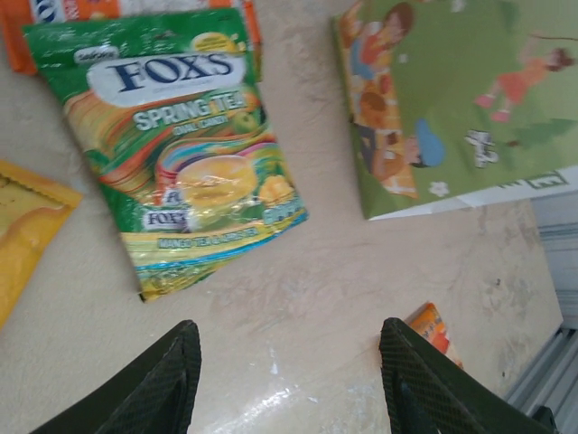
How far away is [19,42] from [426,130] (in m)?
0.257

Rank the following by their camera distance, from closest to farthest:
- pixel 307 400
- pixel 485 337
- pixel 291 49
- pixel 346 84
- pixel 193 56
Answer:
pixel 193 56
pixel 307 400
pixel 291 49
pixel 346 84
pixel 485 337

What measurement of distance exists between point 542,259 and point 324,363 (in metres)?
0.466

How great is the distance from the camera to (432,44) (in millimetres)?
241

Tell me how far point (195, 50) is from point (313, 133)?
123 millimetres

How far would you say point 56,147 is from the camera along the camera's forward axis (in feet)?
0.652

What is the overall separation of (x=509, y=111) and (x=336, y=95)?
162 mm

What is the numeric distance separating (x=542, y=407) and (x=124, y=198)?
1.913 ft

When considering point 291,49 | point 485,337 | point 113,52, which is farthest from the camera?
point 485,337

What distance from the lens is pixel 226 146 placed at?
0.221 meters

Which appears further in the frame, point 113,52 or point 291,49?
point 291,49

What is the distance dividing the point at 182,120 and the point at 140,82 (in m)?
0.031

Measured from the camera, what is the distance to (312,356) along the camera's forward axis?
275 mm

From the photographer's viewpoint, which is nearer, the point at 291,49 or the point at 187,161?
the point at 187,161

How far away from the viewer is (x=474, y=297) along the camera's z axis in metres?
0.422

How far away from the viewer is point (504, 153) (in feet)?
0.741

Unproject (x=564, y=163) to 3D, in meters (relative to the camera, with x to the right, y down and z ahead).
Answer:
(0.168, -0.031, 0.210)

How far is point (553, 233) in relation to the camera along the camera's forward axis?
0.604 meters

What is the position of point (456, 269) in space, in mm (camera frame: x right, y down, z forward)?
(200, 64, 409)

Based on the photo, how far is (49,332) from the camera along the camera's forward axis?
0.183 m

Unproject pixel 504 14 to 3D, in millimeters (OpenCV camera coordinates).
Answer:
(126, -115, 201)

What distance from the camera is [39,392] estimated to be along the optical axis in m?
0.177
